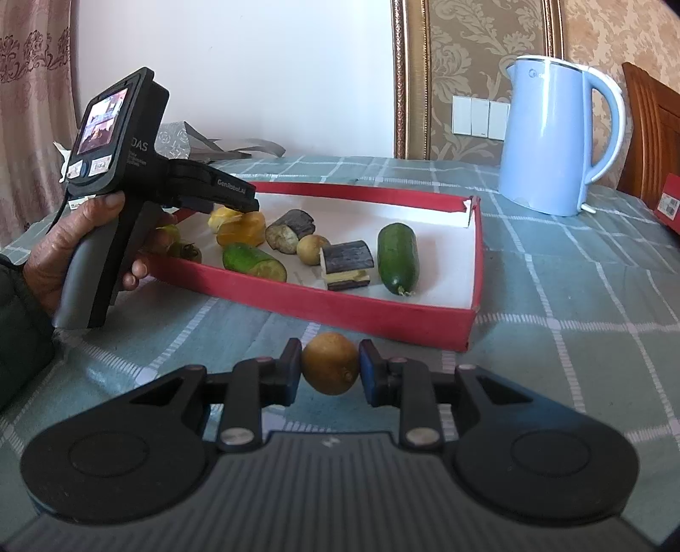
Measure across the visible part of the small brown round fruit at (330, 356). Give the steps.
Physical size: about 2.8 cm
Edges: (330, 331), (330, 395)
Apparent size = 395 - 331 = 64 px
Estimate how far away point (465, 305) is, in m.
0.21
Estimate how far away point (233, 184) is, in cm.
24.2
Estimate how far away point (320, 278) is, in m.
0.26
